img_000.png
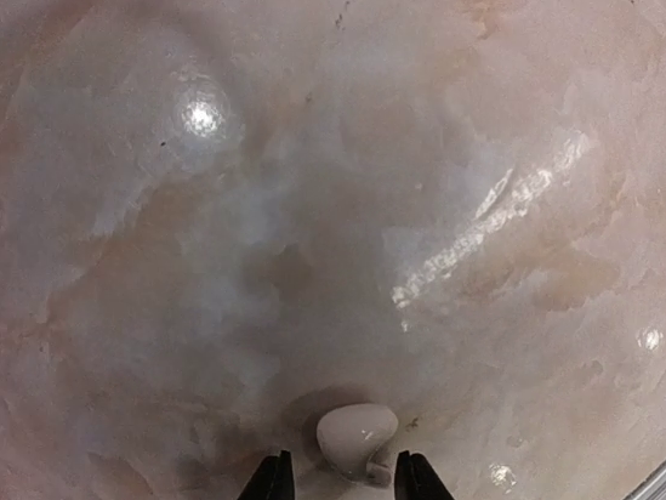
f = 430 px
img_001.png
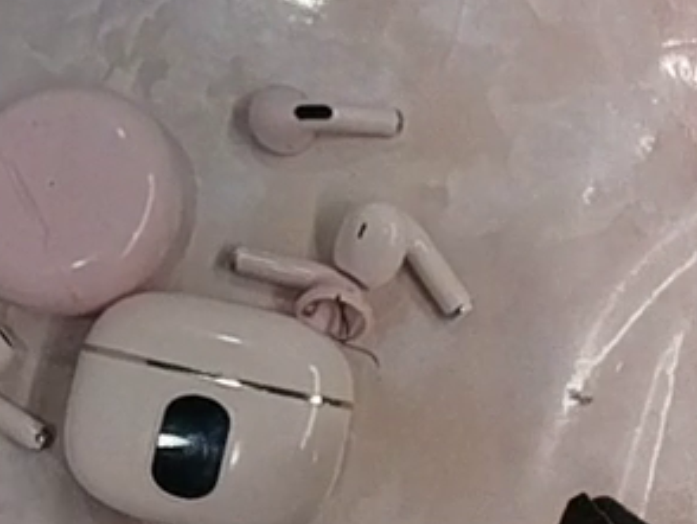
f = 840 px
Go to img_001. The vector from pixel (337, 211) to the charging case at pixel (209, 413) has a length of 2.2 in.
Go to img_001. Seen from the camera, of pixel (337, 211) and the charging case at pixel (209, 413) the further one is pixel (337, 211).
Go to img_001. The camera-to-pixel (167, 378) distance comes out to 5.9 in.
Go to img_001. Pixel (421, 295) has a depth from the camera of 7.0 in.
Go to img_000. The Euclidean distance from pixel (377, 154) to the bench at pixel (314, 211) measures 0.7 in.
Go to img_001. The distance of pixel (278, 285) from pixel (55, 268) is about 1.8 in.
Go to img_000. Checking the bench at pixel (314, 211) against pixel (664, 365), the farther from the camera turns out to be pixel (664, 365).
